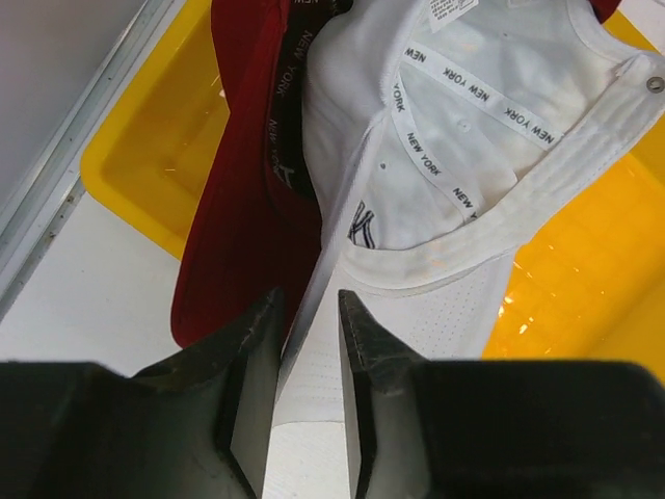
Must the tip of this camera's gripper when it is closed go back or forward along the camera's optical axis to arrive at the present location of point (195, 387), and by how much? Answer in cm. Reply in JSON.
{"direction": "back", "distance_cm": 9.0}

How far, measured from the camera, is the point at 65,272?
0.285 m

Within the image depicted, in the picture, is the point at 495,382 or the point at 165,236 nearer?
the point at 495,382

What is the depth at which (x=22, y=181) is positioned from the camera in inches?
10.76

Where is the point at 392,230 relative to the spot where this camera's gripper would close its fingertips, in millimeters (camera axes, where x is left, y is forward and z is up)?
(-42, 73, 29)

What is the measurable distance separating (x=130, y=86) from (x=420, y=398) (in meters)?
0.219

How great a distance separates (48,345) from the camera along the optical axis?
0.295 metres

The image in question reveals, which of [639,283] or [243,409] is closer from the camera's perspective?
[243,409]

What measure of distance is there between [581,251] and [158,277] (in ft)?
0.996

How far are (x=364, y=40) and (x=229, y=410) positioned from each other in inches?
5.88

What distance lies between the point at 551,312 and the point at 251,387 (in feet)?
0.912

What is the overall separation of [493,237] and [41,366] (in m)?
0.235

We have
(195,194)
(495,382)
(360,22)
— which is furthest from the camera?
(195,194)

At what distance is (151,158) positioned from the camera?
9.72 inches

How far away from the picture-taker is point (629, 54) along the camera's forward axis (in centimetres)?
21.9

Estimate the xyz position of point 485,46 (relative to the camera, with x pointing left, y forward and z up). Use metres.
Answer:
(-0.092, 0.232, 0.119)

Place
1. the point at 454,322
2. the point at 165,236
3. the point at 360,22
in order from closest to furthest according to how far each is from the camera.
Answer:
the point at 360,22 → the point at 165,236 → the point at 454,322

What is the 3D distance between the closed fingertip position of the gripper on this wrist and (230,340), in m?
0.057

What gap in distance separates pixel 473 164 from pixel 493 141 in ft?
0.060

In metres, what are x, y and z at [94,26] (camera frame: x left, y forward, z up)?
(0.144, 0.252, 0.142)

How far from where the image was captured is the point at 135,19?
274 mm

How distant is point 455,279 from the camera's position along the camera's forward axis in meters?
0.232

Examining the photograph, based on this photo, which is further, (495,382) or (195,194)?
(195,194)

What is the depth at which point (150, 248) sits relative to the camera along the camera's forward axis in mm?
284

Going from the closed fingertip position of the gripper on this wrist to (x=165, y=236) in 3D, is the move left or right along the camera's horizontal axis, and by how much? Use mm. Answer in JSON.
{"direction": "left", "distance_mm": 79}

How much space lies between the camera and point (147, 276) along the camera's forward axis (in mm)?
287

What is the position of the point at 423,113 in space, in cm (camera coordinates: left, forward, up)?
(-5.8, 23.7, 8.1)
